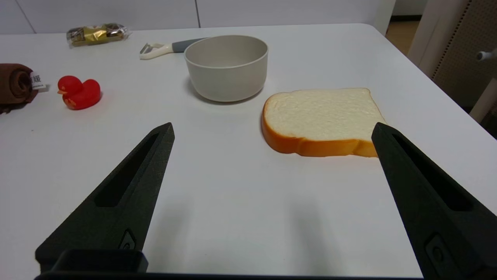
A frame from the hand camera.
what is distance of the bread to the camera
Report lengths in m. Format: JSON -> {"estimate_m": 0.272}
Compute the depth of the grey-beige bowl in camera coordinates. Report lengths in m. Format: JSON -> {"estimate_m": 0.400}
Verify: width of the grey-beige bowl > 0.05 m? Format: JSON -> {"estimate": true}
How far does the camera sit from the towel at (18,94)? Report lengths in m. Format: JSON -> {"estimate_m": 0.345}
